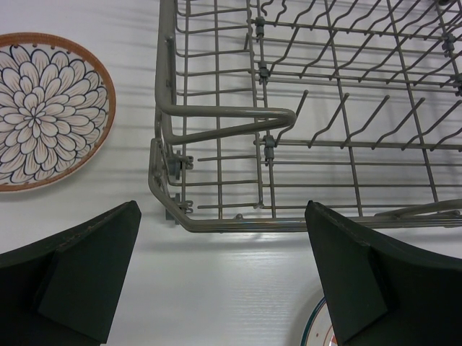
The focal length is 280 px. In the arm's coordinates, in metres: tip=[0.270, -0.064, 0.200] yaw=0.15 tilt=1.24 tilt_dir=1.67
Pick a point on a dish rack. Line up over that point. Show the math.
Dish rack: at (292, 102)
Spot straight below the gripper: (211, 227)
Gap right in the picture ≈ 0.121 m
Gap up in the picture ≈ 0.199 m
Picture right, in the arm's axes = (cos(yaw), sin(yaw)) = (cos(0.15), sin(0.15)) = (0.989, 0.149)
Picture up, in the arm's axes = (-sin(yaw), cos(yaw)) = (-0.149, 0.989)
Move = gap right × picture right + gap up × picture up = 0.121 × (0.989, 0.149) + 0.199 × (-0.149, 0.989) = (0.090, 0.215) m
New position = tip + move = (0.270, -0.064) + (0.090, 0.215) = (0.360, 0.151) m
Length of the move = √(0.090² + 0.215²) = 0.233 m
Already lined up (within 0.02 m)? 0.233 ≥ 0.02, so no
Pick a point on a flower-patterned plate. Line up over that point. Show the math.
Flower-patterned plate: at (58, 94)
Spot straight below the gripper: (211, 227)
Gap right in the picture ≈ -0.190 m
Gap up in the picture ≈ 0.190 m
Picture right, in the arm's axes = (cos(yaw), sin(yaw)) = (cos(0.15), sin(0.15)) = (0.989, 0.149)
Picture up, in the arm's axes = (-sin(yaw), cos(yaw)) = (-0.149, 0.989)
Move = gap right × picture right + gap up × picture up = -0.190 × (0.989, 0.149) + 0.190 × (-0.149, 0.989) = (-0.216, 0.160) m
New position = tip + move = (0.270, -0.064) + (-0.216, 0.160) = (0.054, 0.096) m
Length of the move = √((-0.216)² + 0.160²) = 0.269 m
Already lined up (within 0.02 m)? 0.269 ≥ 0.02, so no
